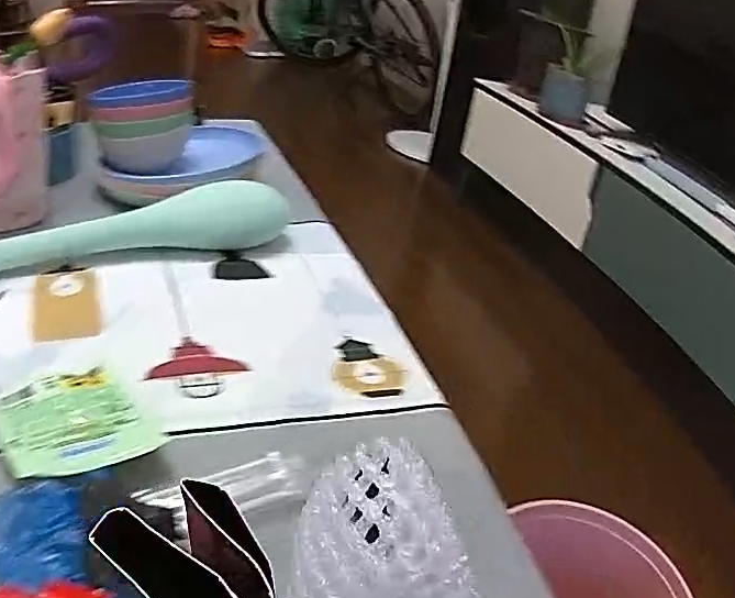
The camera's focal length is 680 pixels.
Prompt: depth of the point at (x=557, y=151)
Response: 158.6 centimeters.

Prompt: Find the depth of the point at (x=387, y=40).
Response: I'd estimate 276.4 centimeters.

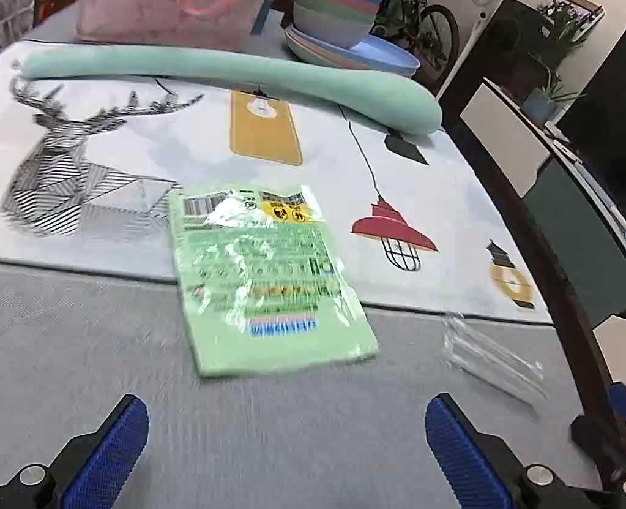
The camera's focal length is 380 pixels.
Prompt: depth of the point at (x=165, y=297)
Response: 17.1 centimeters.

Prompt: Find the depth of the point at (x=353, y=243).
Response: I'd estimate 25.3 centimeters.

